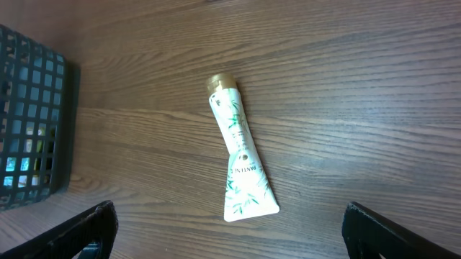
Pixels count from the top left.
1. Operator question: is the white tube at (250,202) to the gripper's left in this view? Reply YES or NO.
NO
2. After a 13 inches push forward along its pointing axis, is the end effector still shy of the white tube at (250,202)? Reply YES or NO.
NO
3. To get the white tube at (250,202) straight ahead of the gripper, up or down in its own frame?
down
